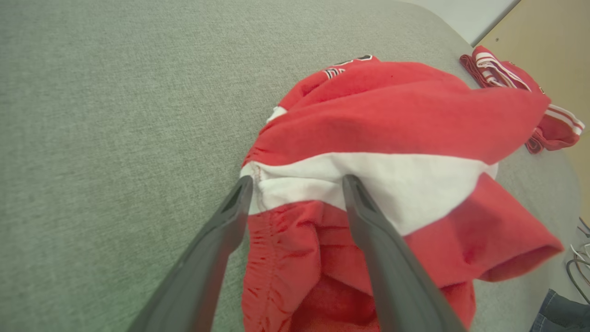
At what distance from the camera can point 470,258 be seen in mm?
99

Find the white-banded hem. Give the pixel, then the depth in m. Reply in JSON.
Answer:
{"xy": [295, 185], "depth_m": 0.104}

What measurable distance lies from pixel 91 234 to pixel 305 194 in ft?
0.33

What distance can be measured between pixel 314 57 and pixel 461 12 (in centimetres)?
94.3

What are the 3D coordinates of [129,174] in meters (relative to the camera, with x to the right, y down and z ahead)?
(-0.086, 0.000, 0.114)

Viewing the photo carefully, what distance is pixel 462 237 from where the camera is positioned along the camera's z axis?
0.10 meters

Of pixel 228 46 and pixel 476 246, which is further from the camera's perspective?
pixel 228 46

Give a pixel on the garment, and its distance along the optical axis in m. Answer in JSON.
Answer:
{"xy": [396, 138], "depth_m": 0.098}

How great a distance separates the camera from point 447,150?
9.9cm

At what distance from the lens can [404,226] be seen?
0.319 ft

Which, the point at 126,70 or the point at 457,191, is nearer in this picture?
the point at 457,191

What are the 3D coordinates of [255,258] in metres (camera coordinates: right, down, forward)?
(-0.019, 0.040, 0.106)

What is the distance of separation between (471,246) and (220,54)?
208 millimetres

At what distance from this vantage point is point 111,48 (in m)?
0.15

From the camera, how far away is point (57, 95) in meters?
0.12

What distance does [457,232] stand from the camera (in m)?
0.10

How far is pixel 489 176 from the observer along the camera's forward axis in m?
0.11

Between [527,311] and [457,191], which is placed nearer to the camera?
[457,191]

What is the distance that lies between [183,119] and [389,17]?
0.37 metres
